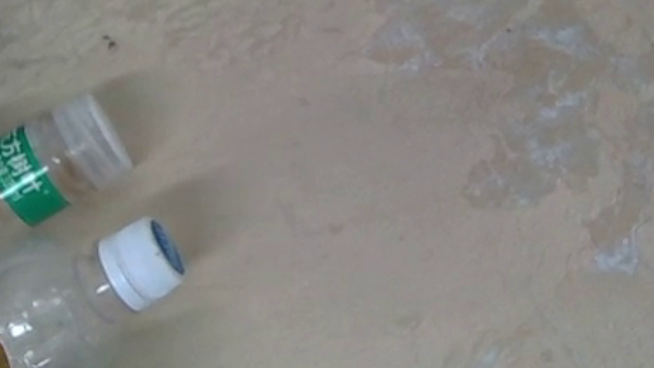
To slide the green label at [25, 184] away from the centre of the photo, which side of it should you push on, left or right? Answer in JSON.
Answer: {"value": "right"}
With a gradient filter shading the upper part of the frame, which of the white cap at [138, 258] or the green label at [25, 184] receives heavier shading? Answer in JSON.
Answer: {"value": "the green label"}
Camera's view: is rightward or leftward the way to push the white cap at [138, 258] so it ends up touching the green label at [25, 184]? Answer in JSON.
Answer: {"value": "leftward"}
